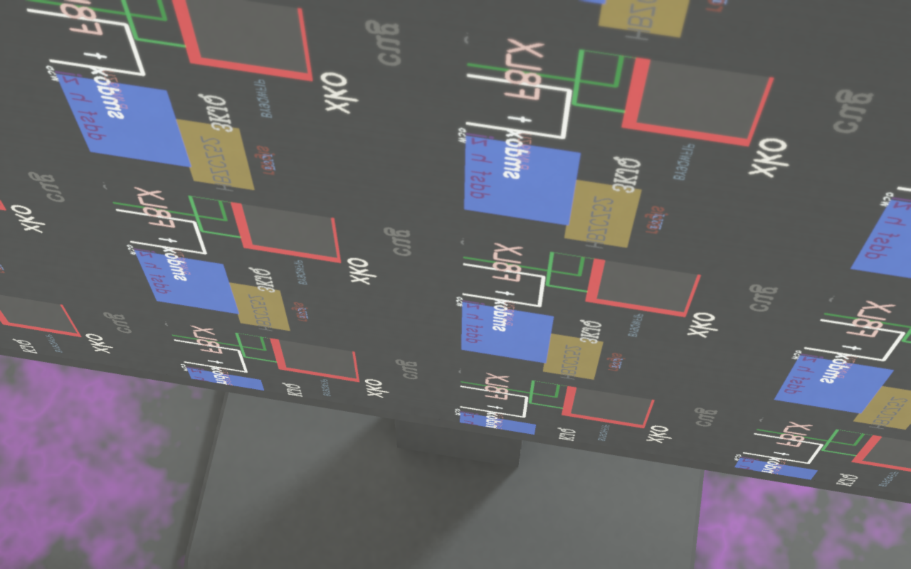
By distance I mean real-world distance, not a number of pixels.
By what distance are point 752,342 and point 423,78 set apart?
0.548ft

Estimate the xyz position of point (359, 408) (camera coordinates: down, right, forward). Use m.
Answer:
(0.050, -0.039, 0.613)

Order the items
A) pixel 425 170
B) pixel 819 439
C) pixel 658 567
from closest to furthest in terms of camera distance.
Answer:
pixel 425 170
pixel 819 439
pixel 658 567

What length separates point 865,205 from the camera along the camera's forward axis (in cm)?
39.2

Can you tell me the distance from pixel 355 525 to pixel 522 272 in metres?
0.241

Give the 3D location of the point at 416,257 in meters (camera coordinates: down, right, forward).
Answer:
(-0.008, -0.012, 0.469)

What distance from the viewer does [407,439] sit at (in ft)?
2.204

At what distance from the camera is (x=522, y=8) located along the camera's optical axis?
0.338 metres

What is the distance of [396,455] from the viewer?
0.683 m

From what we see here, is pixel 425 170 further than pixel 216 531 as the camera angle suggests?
No

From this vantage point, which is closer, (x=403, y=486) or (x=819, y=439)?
(x=819, y=439)

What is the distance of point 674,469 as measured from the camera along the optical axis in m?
0.681

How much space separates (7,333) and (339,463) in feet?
0.528

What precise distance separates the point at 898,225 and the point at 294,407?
1.169ft

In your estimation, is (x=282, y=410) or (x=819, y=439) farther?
(x=282, y=410)

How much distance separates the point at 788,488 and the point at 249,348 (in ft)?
0.870

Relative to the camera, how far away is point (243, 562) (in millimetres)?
663

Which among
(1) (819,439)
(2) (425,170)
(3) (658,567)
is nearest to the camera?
(2) (425,170)

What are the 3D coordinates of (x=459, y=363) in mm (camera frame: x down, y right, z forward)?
(28, 1, 546)

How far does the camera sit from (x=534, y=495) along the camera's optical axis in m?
0.676

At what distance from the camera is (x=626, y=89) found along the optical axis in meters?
0.361

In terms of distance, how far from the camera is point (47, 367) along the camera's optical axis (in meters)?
0.710

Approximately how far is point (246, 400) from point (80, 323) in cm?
13.2
